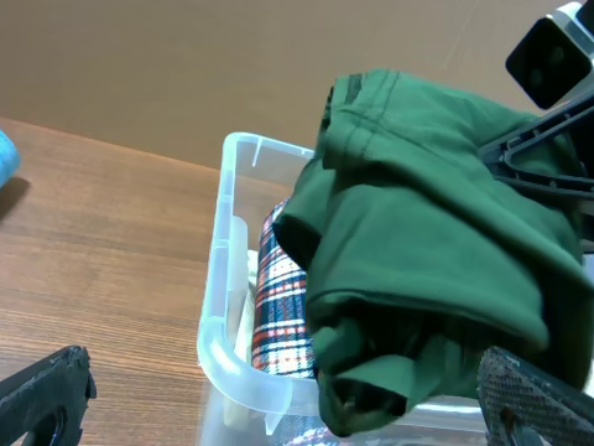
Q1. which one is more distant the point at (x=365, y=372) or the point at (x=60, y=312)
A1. The point at (x=60, y=312).

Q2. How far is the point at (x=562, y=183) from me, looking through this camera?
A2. 17.3 cm.

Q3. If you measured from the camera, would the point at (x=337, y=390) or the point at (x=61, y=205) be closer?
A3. The point at (x=337, y=390).

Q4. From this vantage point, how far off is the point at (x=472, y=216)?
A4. 13.8 cm.

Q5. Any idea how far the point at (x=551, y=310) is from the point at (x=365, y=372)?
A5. 7.2 cm.

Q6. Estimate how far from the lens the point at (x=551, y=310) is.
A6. 14.1 cm.

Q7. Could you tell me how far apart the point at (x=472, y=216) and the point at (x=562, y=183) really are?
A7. 6.6 cm.

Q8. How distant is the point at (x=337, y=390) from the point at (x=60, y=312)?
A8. 25.8 cm.

